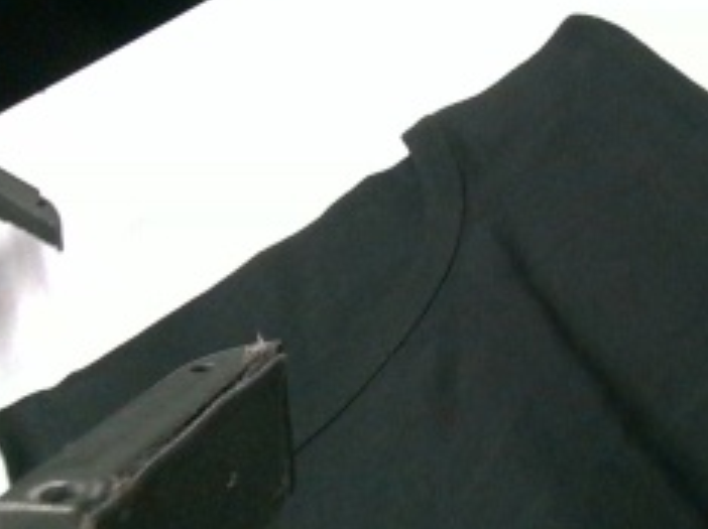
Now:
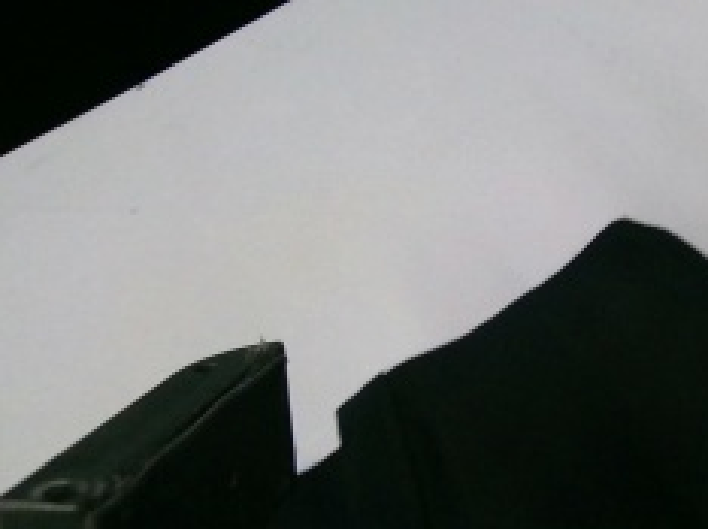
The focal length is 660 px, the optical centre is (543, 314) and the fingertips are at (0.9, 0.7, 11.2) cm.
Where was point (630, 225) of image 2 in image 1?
[586, 20]
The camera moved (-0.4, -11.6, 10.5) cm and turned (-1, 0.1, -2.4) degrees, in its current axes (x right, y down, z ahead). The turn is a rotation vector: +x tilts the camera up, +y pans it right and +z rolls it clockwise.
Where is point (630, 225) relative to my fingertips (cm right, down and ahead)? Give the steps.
Same point in image 1: (586, 20)
Lens distortion: small
Corrected for the turn = (586, 20) rotated by (1, -0.1, 2.4) degrees = (598, 8)
Disparity in y = 8 − 225 = -217 px
Pixels from centre = 8 − 314 = -306 px
Depth = (focal length × move down − pixels from centre × move ahead) / disparity = (660 × (-11.6) − (-306) × 10.5) / (-217) = (-7656 − (-3213)) / (-217) = -4443 / (-217) = 20.5 cm
Right of the camera = (x − centre x) × depth / focal length = (630 − 543) × 20.5 / 660 = 2.7 cm
Down from the camera = (y − centre y) × depth / focal length = (225 − 314) × 20.5 / 660 = -2.8 cm
Offset = (right, down, depth) − fingertips = (2.7, -2.8, 20.5) − (0.9, 0.7, 11.2) = (1.8, -3.5, 9.3) cm
Between the fingers? no
